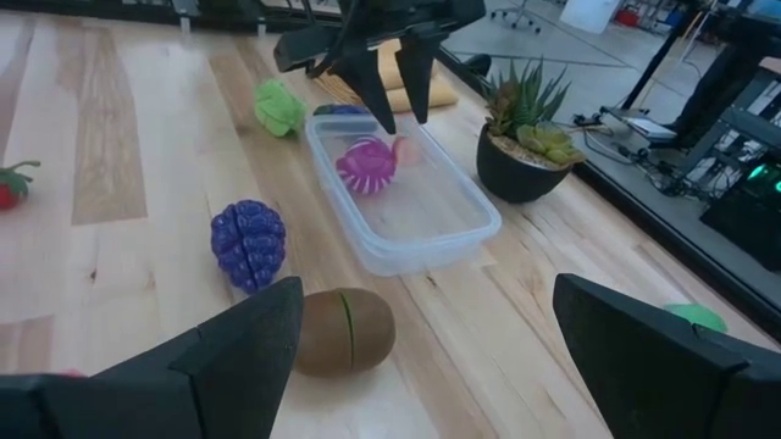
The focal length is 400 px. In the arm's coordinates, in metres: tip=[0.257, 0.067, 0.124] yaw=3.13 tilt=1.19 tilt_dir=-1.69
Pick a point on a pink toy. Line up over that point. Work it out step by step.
Pink toy: pixel (367, 164)
Where the gripper would land: below the picture
Gap right in the picture: about -0.002 m
Gap up in the picture: about 0.227 m
Picture right, in the arm's axes = (cos(yaw), sin(yaw)) = (cos(3.13), sin(3.13)) = (-1.000, 0.012)
Picture up, in the arm's axes = (-sin(yaw), cos(yaw)) = (-0.012, -1.000)
Move = gap right * picture right + gap up * picture up = -0.002 * (-1.000, 0.012) + 0.227 * (-0.012, -1.000) = (-0.001, -0.227) m
Goal = tip + move = (0.257, 0.067) + (-0.001, -0.227) = (0.256, -0.160) m
Distance to move = sqrt((-0.001)^2 + (-0.227)^2) = 0.227 m
Lined up before moving (within 0.02 m)? 0.227 >= 0.02, so no
